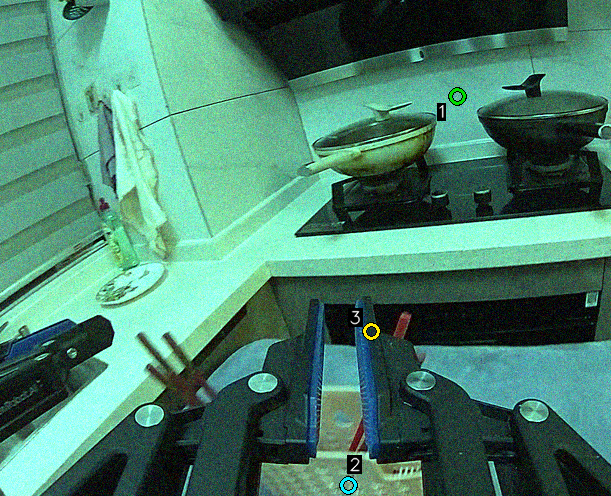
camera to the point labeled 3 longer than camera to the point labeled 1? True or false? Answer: False
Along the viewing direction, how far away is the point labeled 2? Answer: Approximately 25.1 centimetres
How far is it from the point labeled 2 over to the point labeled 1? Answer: Approximately 106.0 centimetres
